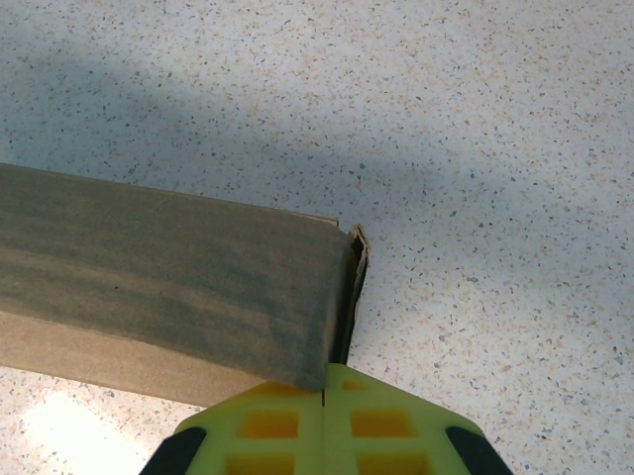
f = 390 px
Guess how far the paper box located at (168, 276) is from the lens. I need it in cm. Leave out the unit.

9.5

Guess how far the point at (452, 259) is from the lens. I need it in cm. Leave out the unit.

26.1

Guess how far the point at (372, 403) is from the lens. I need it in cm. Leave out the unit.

7.2

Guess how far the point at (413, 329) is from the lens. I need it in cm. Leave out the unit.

25.2

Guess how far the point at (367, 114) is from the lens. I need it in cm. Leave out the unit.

28.9

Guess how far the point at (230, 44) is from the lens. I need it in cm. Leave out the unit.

30.9

